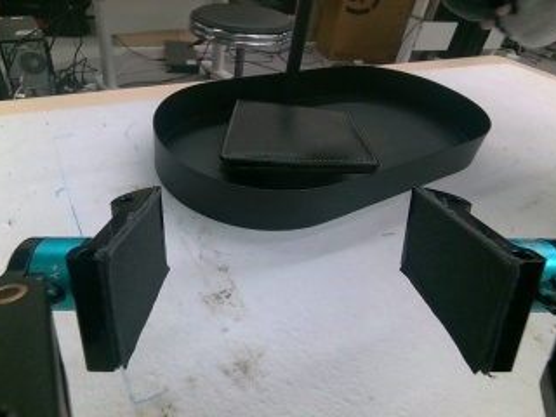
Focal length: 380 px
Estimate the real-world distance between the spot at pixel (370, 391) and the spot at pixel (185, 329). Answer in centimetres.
Approximately 8.4 centimetres.
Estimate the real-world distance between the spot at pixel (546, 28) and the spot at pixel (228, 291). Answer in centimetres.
Approximately 27.5 centimetres.
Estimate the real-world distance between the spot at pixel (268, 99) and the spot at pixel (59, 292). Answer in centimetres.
Approximately 29.9 centimetres.
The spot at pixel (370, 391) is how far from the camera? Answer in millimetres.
Approximately 160 millimetres.
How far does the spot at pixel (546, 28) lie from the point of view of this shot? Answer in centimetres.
Approximately 26.8 centimetres.
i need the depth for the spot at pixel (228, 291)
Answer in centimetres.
Approximately 18.8 centimetres.
